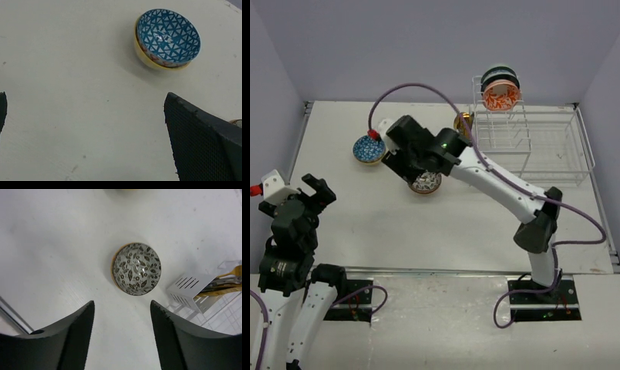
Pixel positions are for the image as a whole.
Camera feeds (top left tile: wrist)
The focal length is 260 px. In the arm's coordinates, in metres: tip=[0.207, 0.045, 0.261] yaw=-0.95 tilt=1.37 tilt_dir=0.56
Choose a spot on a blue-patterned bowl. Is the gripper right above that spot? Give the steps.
Blue-patterned bowl: pixel (167, 37)
Going straight down, the gripper lands at: (36, 173)
Gap right in the picture ≈ 0.219 m
Gap up in the picture ≈ 0.250 m
Picture right, in the arm's axes = (cos(yaw), sin(yaw)) = (cos(-0.95), sin(-0.95)) = (0.582, -0.813)
Picture up, in the arm's axes = (-sin(yaw), cos(yaw)) = (0.813, 0.582)
Move = gap right · picture right + gap up · picture up = 0.219 · (0.582, -0.813) + 0.250 · (0.813, 0.582) = (0.331, -0.033) m
Goal = tip + move = (0.207, 0.045) + (0.331, -0.033) = (0.538, 0.012) m
Length of the move = √(0.331² + (-0.033)²) = 0.333 m
Lined up (within 0.02 m)? 0.333 ≥ 0.02, so no
